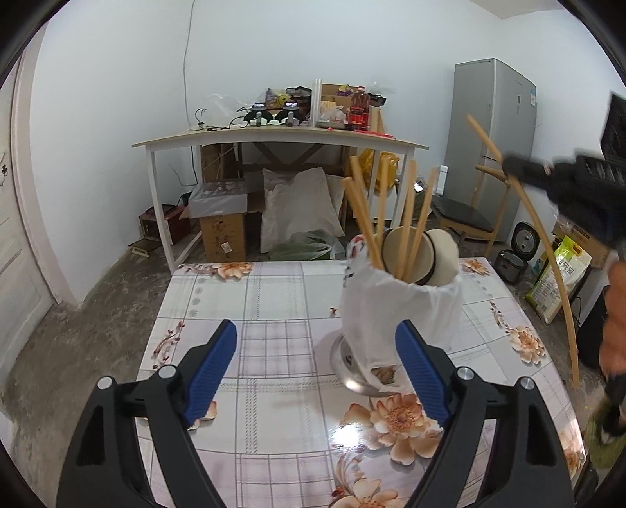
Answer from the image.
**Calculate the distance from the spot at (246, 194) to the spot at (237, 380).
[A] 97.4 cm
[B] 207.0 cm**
[A]

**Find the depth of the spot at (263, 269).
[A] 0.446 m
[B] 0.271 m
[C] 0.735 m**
[A]

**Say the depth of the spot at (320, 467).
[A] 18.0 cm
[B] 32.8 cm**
[A]

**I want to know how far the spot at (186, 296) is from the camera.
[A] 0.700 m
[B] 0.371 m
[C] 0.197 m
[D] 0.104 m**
[B]

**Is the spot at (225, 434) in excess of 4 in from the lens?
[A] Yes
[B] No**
[A]

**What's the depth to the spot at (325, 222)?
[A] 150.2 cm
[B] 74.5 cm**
[A]

